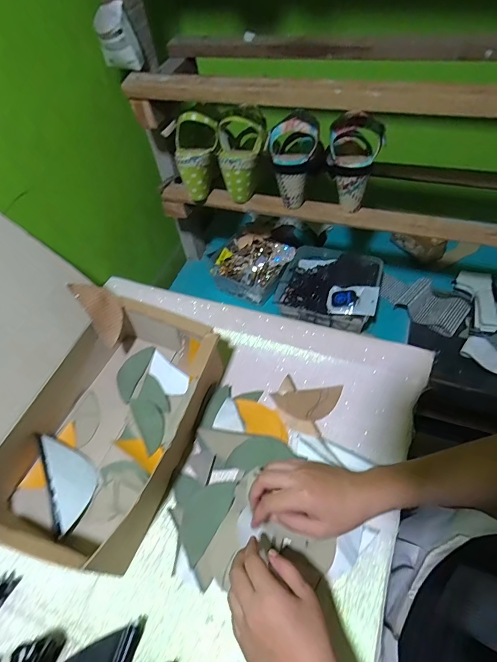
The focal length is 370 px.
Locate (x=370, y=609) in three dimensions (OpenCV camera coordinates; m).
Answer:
(0.140, 0.319, 0.425)

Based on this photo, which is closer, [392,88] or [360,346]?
[392,88]

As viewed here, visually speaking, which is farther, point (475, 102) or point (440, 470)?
point (475, 102)

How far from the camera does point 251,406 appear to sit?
568mm

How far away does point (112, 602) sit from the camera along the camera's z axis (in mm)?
452

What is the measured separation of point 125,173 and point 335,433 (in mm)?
606

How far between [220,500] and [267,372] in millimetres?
206

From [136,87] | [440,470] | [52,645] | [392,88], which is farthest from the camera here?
[136,87]

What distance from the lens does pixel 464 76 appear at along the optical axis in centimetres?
57.5

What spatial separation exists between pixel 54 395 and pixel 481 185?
81.7cm

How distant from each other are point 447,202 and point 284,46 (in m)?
0.491

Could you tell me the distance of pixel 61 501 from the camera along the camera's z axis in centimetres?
48.4

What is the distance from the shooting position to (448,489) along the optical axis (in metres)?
0.367

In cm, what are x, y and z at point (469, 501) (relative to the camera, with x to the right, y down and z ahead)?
(21.9, 16.9, 36.7)

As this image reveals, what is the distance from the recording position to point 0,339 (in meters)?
0.480

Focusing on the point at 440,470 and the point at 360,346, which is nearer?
the point at 440,470

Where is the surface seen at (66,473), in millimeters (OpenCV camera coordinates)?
(-246, 192, 501)

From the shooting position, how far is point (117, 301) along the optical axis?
587 mm

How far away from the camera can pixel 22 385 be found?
1.599ft

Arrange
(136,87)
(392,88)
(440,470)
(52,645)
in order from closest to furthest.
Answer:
1. (440,470)
2. (52,645)
3. (392,88)
4. (136,87)

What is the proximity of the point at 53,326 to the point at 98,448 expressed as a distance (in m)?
0.193

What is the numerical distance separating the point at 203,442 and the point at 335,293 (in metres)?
0.416

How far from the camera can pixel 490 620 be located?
0.220m
